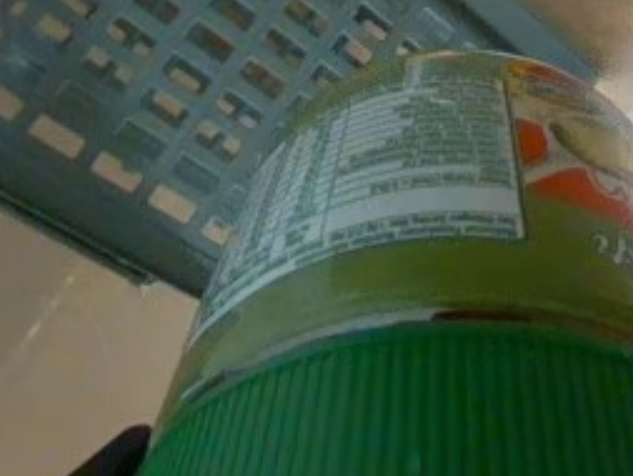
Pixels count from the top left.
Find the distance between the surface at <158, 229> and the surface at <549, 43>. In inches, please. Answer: 11.4in
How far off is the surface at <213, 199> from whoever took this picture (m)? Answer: 0.509m
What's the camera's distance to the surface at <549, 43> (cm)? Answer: 54.8cm
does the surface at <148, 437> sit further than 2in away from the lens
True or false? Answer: true
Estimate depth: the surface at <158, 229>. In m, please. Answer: 0.494m
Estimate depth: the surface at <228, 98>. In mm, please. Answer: 498mm
